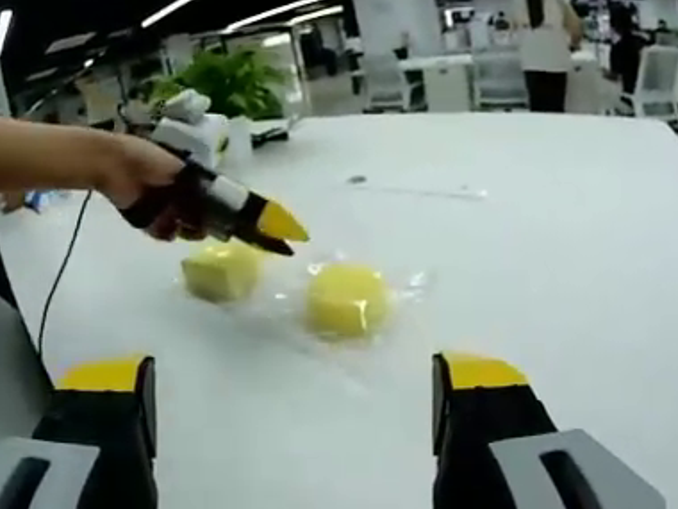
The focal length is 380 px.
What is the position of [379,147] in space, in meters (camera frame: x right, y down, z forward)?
(0.099, -0.251, 0.870)

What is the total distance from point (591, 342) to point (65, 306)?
0.646 meters

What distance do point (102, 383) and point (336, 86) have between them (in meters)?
5.457

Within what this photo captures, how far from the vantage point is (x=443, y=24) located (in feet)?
16.034

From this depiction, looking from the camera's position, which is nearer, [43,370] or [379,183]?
[43,370]

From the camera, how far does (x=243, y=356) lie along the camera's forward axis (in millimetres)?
344

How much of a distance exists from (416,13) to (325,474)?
5719mm

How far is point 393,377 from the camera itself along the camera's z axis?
29.7 centimetres

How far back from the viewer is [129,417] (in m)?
0.072

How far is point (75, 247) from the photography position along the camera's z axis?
0.645m

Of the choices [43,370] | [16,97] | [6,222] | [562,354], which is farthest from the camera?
[16,97]

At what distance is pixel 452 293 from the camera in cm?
37.5

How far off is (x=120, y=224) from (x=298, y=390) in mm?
638

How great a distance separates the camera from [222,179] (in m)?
0.337

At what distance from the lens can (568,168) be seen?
0.571 m

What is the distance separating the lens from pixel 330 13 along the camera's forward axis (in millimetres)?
4745

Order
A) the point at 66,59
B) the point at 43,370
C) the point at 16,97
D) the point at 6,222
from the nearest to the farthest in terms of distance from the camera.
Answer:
1. the point at 43,370
2. the point at 6,222
3. the point at 16,97
4. the point at 66,59

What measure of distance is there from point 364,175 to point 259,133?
1.945ft

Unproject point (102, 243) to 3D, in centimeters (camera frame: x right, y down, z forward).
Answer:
(-46.2, -0.7, 64.2)

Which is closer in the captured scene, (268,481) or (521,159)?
(268,481)

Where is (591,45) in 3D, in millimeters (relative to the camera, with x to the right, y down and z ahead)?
(2137, -1545, 2214)

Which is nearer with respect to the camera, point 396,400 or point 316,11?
point 396,400

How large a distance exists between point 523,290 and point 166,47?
18.500 ft
